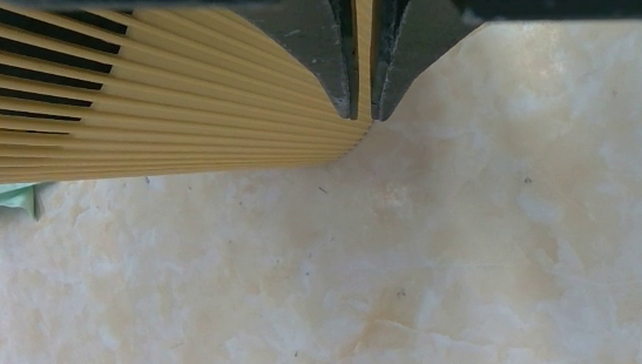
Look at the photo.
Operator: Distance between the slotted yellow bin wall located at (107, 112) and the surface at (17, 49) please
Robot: 3 cm
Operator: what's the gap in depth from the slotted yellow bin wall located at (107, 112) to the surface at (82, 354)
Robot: 27 cm
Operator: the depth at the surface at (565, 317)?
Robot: 26 cm
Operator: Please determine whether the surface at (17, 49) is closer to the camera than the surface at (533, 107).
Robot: yes
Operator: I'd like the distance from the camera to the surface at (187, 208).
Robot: 39 cm
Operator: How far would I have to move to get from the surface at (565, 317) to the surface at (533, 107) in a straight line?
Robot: 12 cm
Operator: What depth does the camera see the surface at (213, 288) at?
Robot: 38 cm
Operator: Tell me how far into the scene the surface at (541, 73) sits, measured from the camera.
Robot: 27 cm
